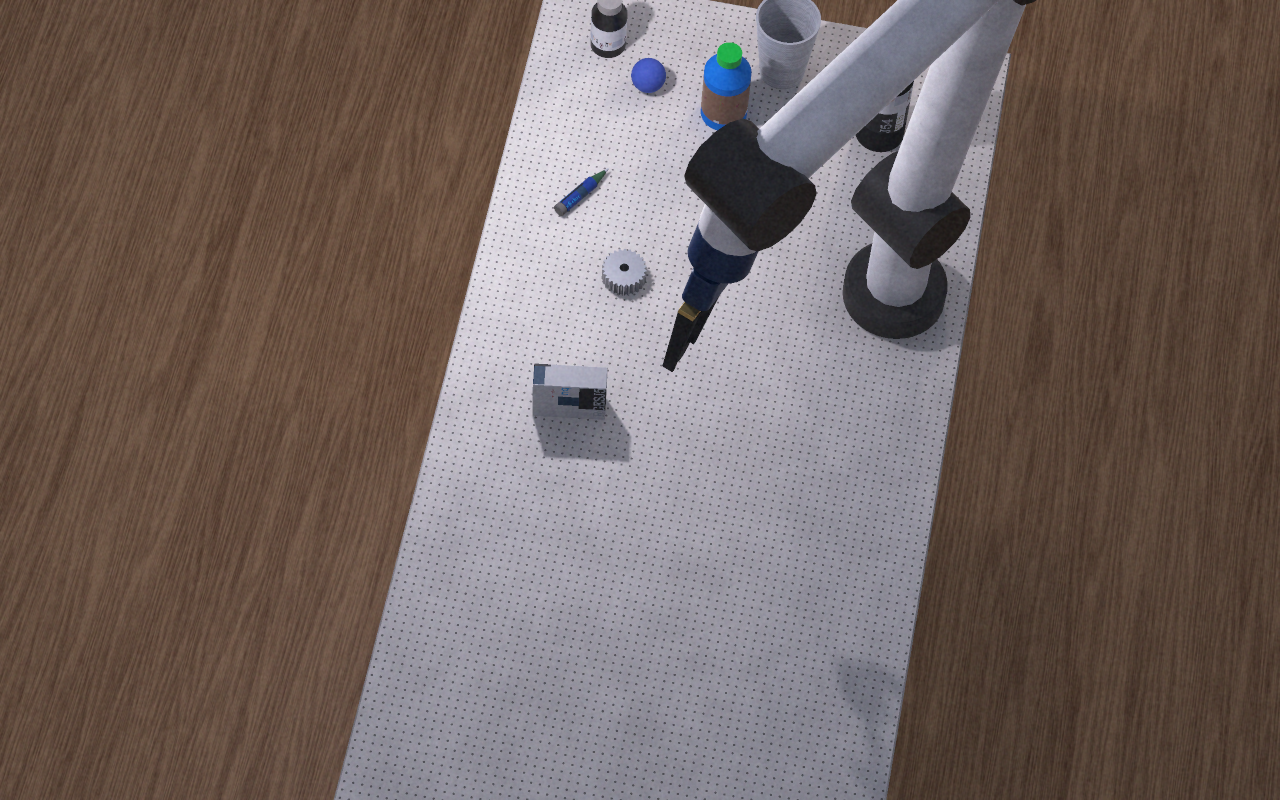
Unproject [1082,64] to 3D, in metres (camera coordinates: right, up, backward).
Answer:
(0.656, 0.497, -4.710)

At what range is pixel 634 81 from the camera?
3.874 metres

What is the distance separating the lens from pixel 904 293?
12.107 ft

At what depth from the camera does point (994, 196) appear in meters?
4.587

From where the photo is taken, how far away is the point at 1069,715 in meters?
4.184

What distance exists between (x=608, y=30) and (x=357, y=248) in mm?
768

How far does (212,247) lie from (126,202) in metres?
0.147

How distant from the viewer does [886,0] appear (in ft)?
15.603

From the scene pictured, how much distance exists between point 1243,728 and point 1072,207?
2.731 feet

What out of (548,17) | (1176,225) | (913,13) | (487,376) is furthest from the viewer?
(1176,225)

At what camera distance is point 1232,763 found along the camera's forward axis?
13.641ft

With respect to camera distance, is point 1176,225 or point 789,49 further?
point 1176,225

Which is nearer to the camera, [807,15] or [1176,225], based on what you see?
[807,15]

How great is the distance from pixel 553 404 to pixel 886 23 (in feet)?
2.183

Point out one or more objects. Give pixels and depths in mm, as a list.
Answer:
- bottle [725, 87]: 3796 mm
- gear [624, 272]: 3741 mm

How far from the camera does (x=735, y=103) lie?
382.4 cm

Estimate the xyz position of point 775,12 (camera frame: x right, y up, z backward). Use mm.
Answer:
(165, 471, -3866)

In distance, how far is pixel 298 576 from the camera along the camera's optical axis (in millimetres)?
4246
